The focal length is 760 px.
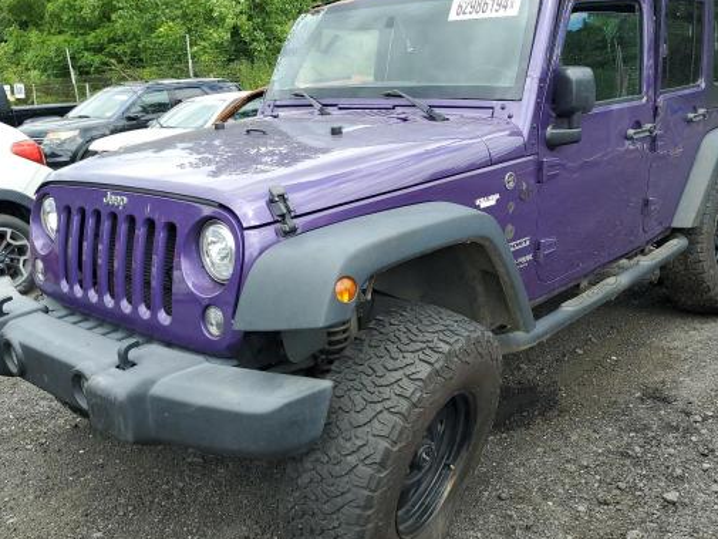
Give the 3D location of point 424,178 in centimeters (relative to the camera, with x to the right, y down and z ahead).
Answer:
(23, -32, 267)

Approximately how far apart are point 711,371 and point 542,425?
3.75 feet

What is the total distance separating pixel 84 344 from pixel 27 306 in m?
0.54

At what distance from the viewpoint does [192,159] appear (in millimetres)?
2790

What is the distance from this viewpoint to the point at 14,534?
2.93 m

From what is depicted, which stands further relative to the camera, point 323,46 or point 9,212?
point 9,212

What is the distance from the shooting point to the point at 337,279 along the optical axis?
2.09m

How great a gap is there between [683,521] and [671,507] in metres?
0.09

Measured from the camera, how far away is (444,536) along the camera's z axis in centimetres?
268

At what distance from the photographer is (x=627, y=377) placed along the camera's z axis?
3994 millimetres

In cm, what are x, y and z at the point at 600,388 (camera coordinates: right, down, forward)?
(124, 62, 388)

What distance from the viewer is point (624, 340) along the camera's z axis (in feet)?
14.8

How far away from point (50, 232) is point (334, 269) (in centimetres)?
148

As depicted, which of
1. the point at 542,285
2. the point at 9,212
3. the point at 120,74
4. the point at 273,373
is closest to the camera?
the point at 273,373

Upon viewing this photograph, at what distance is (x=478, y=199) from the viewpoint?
9.36 ft

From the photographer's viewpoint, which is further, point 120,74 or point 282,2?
point 120,74

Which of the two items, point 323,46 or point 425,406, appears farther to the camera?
point 323,46

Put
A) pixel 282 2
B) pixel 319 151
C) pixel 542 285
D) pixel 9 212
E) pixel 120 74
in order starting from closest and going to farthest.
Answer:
1. pixel 319 151
2. pixel 542 285
3. pixel 9 212
4. pixel 282 2
5. pixel 120 74

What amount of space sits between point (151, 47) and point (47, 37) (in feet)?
41.4

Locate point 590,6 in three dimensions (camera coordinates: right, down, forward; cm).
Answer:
(107, -122, 346)

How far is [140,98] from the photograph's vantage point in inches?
468

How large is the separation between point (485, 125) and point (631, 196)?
1202mm

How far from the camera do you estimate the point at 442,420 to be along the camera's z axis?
8.81ft
